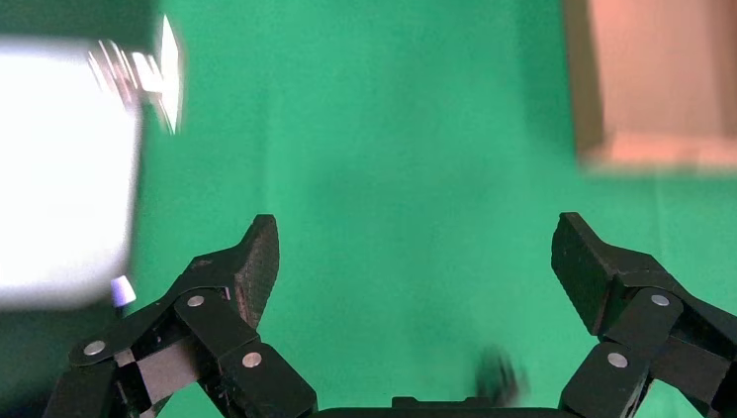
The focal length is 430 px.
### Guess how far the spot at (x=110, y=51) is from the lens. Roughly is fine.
Approx. 34 cm

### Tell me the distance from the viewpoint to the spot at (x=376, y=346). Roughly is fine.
Approx. 33 cm

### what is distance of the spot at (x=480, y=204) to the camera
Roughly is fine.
Approx. 35 cm

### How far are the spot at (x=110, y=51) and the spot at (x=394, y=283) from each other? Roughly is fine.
Approx. 28 cm

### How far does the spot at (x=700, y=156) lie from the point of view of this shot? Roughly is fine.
Approx. 33 cm

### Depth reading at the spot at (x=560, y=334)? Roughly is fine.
Approx. 34 cm

